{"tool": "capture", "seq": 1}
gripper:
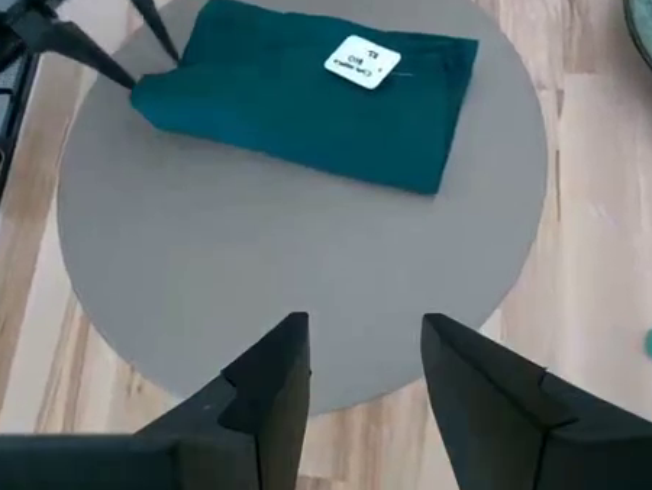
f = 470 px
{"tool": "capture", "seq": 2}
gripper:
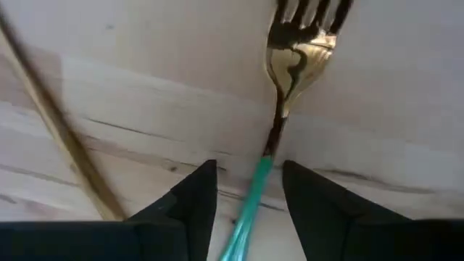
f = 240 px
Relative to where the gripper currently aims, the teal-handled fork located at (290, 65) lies 1 in right and 2 in up.
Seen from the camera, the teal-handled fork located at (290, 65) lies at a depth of 4 in.
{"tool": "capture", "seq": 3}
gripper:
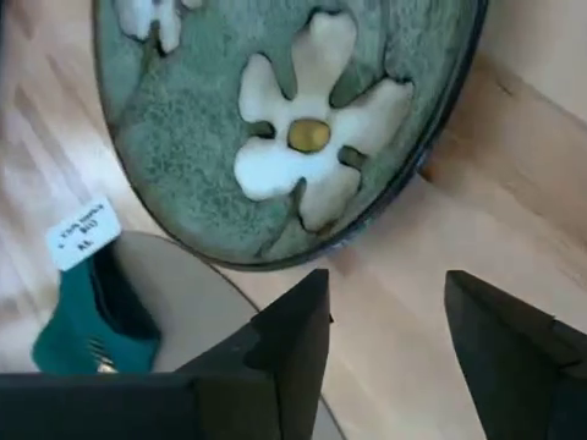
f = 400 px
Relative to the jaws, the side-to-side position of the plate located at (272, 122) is 2 in left.
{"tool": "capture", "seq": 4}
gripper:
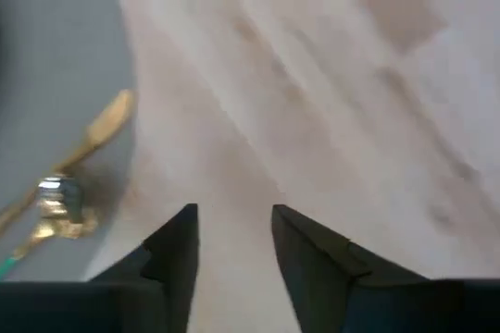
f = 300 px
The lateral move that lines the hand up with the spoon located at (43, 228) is 5 in left.
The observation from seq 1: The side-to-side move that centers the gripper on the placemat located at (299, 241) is 1 in left.
